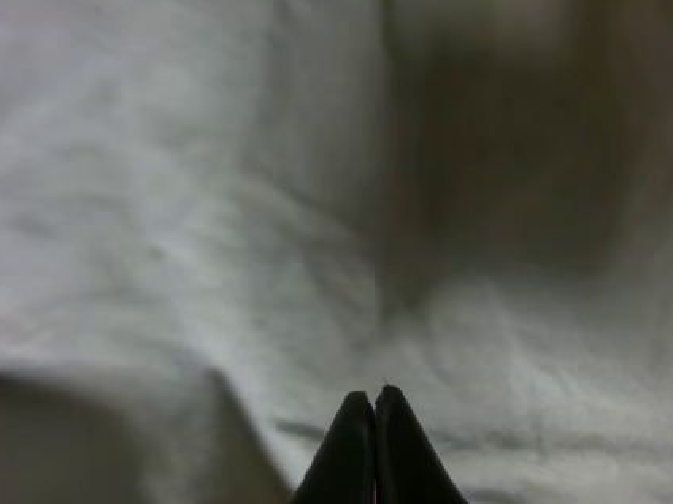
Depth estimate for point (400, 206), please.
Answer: ~11.2 centimeters.
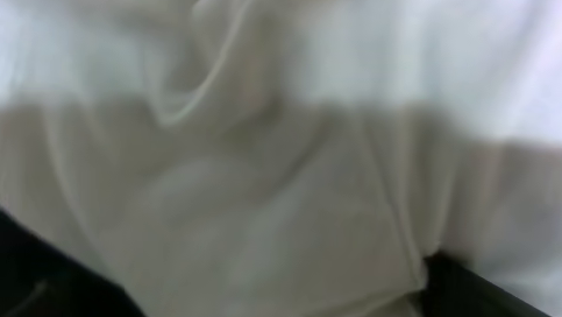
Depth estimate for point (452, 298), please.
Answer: ~8.4 centimeters.
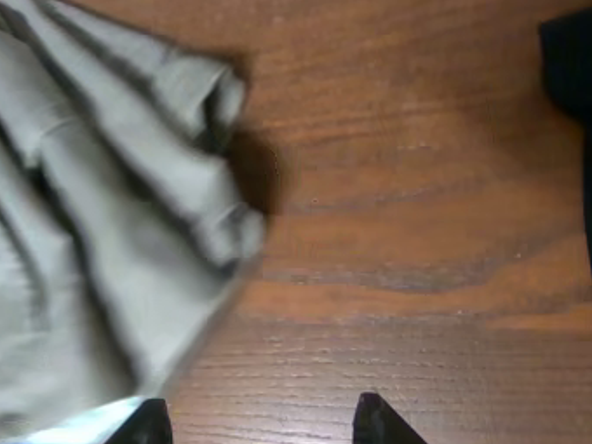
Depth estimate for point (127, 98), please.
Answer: ~26.5 centimeters.
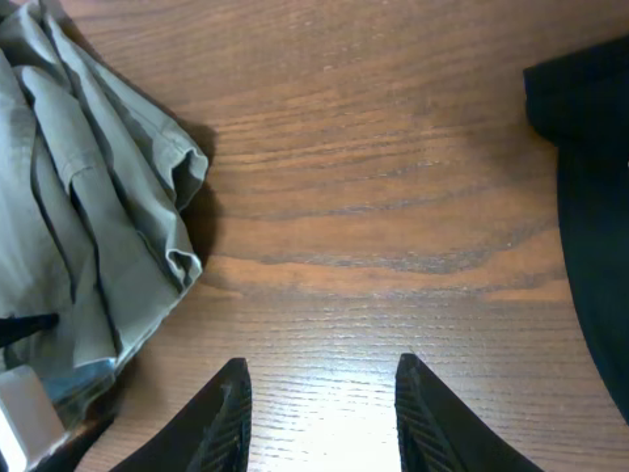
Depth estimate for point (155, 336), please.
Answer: ~28.7 centimeters.
